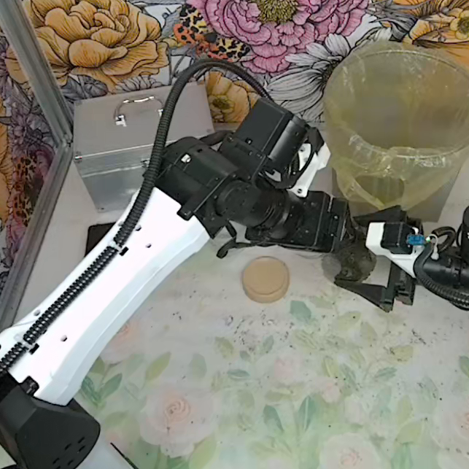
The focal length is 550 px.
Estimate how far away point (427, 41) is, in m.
1.105
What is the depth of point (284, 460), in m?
0.808
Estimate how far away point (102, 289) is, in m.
0.441
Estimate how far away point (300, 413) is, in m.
0.848
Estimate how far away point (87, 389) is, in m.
0.865
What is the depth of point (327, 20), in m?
1.065
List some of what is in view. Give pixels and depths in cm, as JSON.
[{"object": "loose beige lid", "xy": [265, 278], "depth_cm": 99.6}, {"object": "foil sealed tea jar", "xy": [354, 267], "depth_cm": 75.5}, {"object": "yellow bin liner bag", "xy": [404, 117], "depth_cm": 102.3}]
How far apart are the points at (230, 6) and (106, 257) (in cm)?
70.9
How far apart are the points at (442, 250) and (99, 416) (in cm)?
57.8
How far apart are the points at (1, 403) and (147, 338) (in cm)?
52.9
